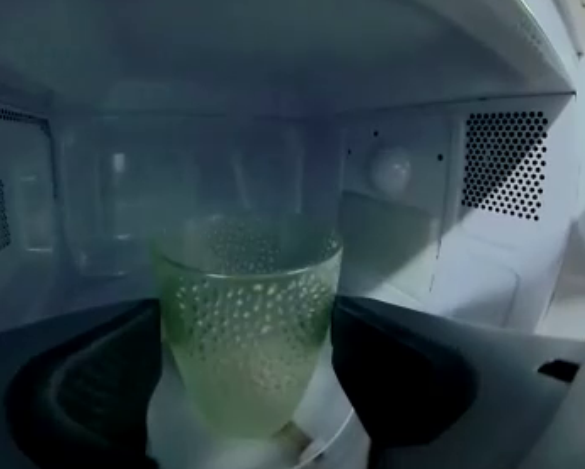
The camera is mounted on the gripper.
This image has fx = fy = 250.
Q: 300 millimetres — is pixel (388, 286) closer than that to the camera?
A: yes
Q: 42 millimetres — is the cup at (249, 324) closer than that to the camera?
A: no
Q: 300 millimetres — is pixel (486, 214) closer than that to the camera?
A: yes
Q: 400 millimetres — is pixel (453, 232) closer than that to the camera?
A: yes
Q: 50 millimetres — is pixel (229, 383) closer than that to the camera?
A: no
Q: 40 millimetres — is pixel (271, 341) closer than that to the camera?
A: no
